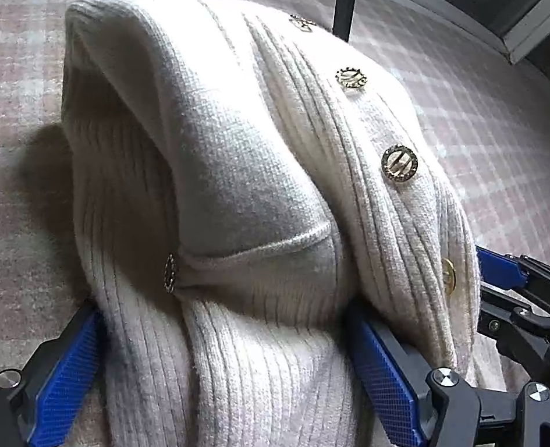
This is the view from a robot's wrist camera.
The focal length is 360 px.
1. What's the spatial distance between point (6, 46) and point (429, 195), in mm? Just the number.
212
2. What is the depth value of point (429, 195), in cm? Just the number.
10.3
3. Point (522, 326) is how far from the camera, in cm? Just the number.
14.0
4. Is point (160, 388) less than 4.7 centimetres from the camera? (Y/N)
N
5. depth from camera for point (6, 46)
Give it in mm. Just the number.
137
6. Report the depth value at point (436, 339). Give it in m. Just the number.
0.097
